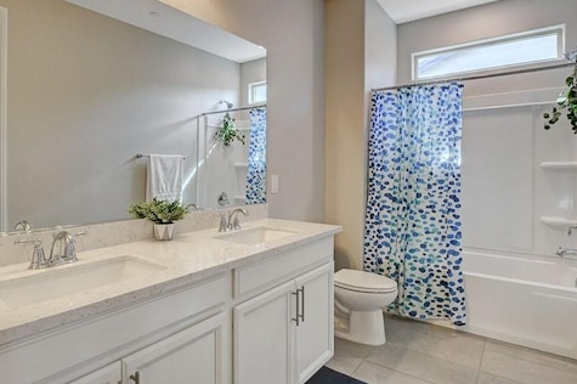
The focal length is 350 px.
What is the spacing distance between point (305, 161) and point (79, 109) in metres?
1.69

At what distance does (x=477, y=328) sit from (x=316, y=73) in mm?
2277

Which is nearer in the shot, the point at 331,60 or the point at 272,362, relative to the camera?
the point at 272,362

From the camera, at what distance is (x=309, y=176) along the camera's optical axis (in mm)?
2791

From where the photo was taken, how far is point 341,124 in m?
2.94

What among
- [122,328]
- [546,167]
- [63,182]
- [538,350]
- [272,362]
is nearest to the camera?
[122,328]

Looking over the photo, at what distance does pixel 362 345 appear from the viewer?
2.56 m

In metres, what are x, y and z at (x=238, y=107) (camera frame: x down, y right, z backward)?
(-0.53, -0.31, -2.14)

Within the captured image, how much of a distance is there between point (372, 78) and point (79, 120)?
7.62 feet

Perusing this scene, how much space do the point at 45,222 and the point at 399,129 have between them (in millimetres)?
2526

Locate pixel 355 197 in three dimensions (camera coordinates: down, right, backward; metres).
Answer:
(0.04, 0.53, -2.91)

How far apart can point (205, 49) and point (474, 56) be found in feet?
8.49

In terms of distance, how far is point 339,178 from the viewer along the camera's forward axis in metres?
2.97

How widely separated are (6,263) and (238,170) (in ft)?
4.15

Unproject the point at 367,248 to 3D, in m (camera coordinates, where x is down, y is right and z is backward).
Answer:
(0.45, 0.63, -2.96)

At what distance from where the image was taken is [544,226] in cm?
307

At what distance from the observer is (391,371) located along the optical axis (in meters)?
2.26

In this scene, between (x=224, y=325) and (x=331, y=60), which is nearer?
(x=224, y=325)

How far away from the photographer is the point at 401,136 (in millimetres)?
2921

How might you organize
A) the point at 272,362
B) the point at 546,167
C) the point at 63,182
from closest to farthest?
1. the point at 63,182
2. the point at 272,362
3. the point at 546,167

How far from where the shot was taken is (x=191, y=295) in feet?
3.96

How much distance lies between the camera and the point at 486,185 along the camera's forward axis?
3299mm

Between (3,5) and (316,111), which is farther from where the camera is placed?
(316,111)
